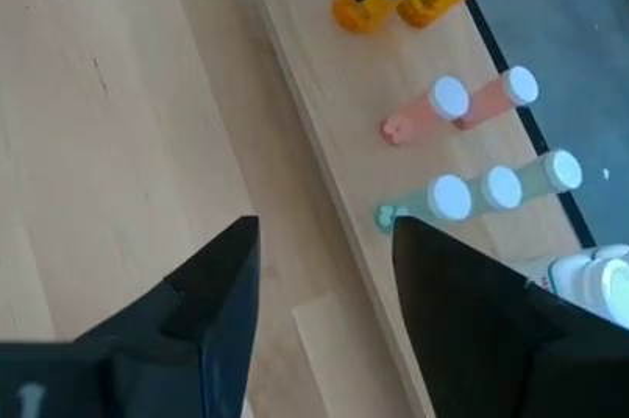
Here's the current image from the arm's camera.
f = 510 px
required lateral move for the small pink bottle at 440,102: Right
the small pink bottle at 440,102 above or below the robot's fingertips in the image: Above
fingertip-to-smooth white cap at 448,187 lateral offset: Right 89 millimetres
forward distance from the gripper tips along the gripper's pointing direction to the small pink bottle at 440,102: 206 millimetres
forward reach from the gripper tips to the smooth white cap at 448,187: 168 millimetres
